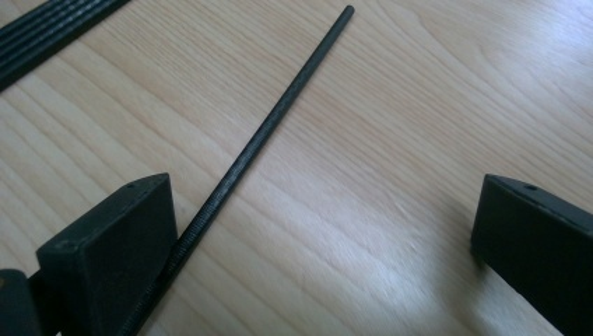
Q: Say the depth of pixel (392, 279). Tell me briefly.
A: 3.5in.
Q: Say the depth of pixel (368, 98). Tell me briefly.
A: 4.6in.
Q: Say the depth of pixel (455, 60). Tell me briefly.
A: 4.9in.
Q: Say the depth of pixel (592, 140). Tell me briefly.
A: 4.3in.
